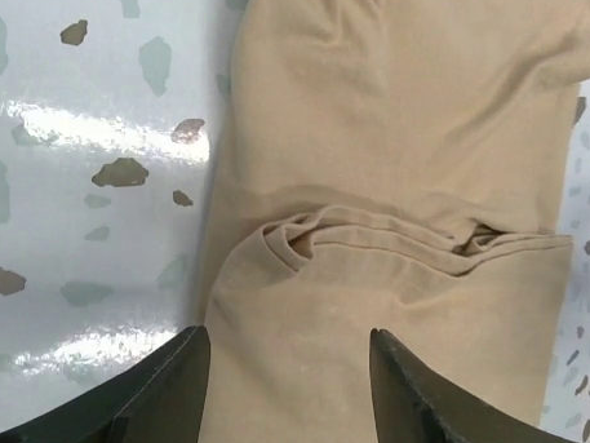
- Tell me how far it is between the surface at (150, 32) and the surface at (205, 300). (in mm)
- 102 mm
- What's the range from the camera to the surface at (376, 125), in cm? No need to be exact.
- 23 cm
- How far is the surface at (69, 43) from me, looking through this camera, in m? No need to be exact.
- 0.17 m
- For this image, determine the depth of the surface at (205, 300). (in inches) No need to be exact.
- 8 in
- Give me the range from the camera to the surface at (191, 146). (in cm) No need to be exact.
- 20 cm
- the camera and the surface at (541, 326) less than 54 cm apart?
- yes
